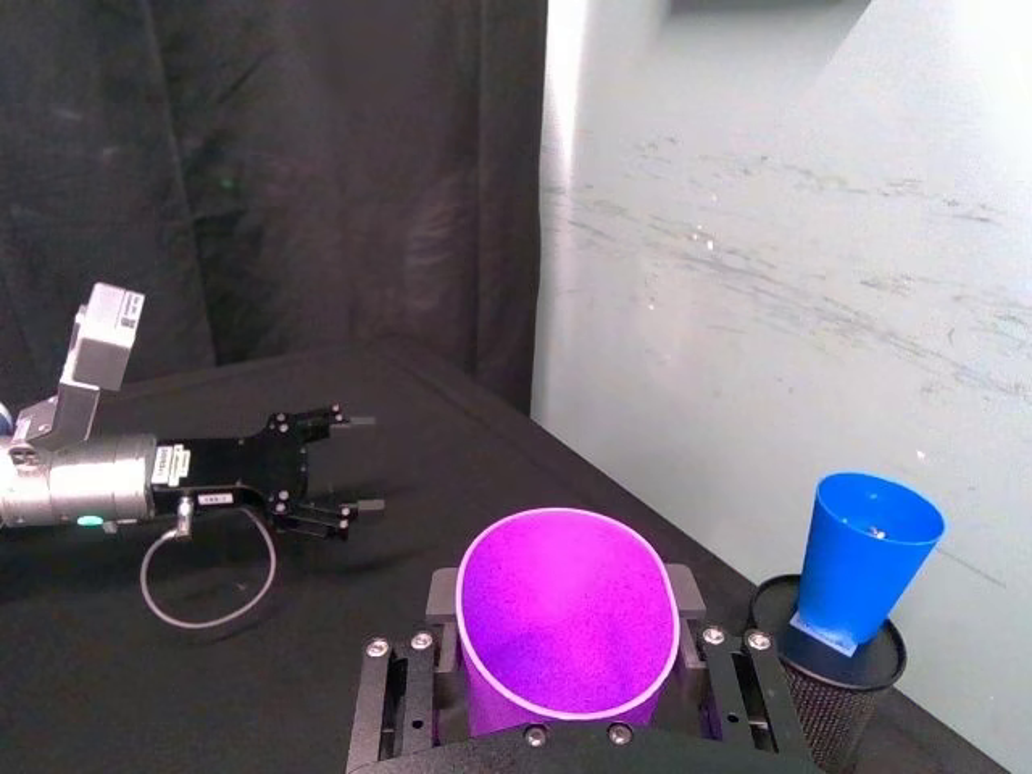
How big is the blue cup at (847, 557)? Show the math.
Real size ≈ 9.9 cm
Edges: (801, 628), (896, 484)
Size in the image = sqrt((896 - 801)^2 + (628 - 484)^2) = 173 px
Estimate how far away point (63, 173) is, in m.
0.663
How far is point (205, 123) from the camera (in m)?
0.726
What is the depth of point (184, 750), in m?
0.373
